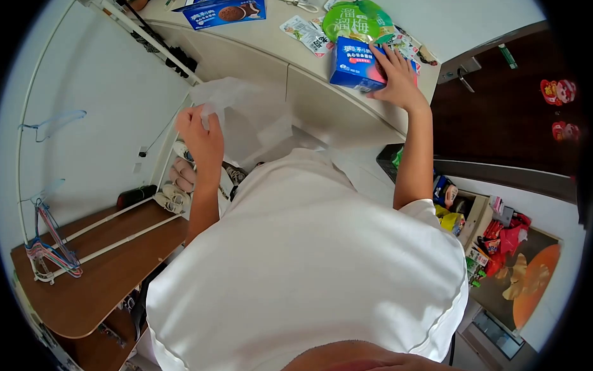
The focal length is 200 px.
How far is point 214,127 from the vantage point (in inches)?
13.15

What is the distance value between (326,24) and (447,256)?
22.88 inches

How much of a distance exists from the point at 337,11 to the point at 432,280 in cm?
62.6

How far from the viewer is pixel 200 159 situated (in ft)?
1.138

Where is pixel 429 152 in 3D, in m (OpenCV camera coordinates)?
(0.279, -0.066, 0.338)

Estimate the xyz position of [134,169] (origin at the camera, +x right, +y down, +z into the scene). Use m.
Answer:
(-1.194, -0.105, 1.073)

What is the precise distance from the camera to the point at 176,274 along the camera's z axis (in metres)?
0.214

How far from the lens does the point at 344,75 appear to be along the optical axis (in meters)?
0.386

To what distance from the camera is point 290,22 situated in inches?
15.74

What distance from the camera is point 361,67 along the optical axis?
1.181 feet

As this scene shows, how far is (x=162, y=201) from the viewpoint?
4.221 ft

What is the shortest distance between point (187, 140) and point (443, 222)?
158.9 cm

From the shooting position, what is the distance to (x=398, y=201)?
41.9 cm

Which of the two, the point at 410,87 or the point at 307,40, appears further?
the point at 307,40

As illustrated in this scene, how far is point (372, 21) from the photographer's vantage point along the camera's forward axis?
1.188 ft

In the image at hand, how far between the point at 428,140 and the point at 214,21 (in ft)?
2.005

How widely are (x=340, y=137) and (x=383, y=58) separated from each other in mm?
1240

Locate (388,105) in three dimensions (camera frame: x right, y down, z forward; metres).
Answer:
(0.253, -0.214, 0.460)

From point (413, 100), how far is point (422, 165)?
13.2 cm
